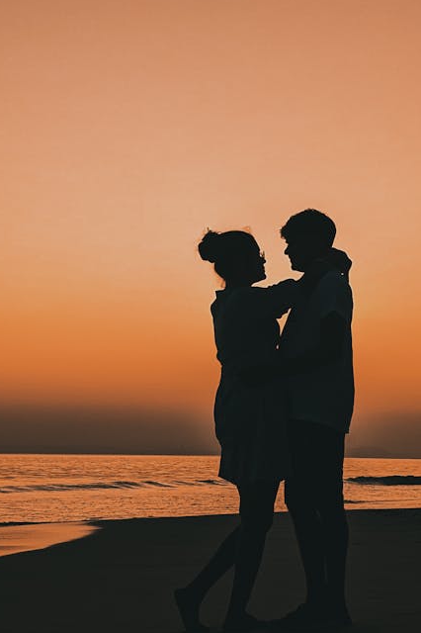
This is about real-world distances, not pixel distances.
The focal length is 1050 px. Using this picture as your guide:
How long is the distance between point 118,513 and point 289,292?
15.2m

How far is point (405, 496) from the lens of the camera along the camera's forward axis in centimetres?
2695

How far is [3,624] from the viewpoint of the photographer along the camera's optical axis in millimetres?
6062

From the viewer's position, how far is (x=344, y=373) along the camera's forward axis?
18.0 ft

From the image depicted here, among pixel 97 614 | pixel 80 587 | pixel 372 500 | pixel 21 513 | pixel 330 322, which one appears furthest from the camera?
pixel 372 500

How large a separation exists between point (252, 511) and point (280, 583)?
2.77 metres

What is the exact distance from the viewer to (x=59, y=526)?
1589cm

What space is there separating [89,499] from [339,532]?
70.8 feet

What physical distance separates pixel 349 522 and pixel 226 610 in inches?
339

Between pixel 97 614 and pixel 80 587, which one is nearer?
pixel 97 614

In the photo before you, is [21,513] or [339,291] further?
[21,513]

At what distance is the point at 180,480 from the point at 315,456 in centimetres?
3646

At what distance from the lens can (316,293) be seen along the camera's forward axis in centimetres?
546

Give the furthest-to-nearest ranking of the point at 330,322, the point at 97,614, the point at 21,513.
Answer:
the point at 21,513 > the point at 97,614 > the point at 330,322

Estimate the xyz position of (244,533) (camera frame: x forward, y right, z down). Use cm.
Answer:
(542, 18, 110)

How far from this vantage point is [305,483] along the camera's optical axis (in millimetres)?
5429

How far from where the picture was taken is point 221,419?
559 centimetres

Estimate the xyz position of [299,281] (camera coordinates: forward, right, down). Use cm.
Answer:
(565, 48, -19)

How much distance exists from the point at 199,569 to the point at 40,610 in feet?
8.45

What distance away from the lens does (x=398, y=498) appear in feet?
81.1

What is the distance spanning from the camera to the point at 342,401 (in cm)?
547

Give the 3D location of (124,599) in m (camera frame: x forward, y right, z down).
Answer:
(7.01, -0.56, 1.84)

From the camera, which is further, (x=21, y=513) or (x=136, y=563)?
(x=21, y=513)
